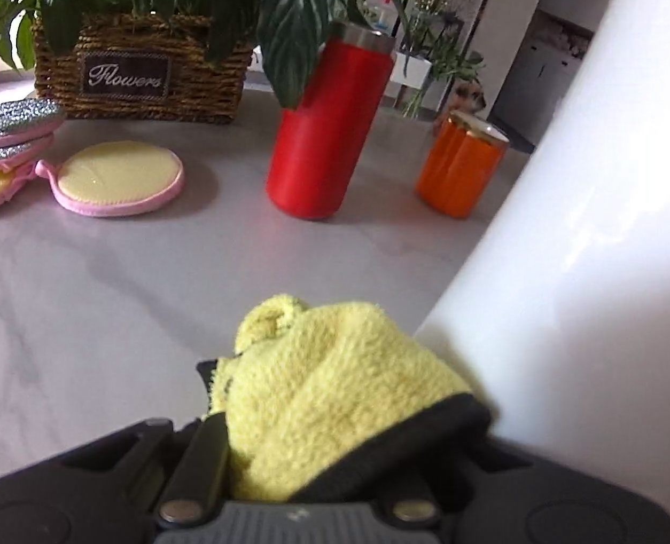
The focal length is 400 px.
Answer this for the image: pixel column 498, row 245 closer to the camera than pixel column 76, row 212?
yes
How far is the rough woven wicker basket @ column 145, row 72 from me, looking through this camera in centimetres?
34.4 cm
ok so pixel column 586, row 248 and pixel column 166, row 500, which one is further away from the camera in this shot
pixel column 586, row 248
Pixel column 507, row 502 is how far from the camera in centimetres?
5.6 cm
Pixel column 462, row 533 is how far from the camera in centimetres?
5.0 cm
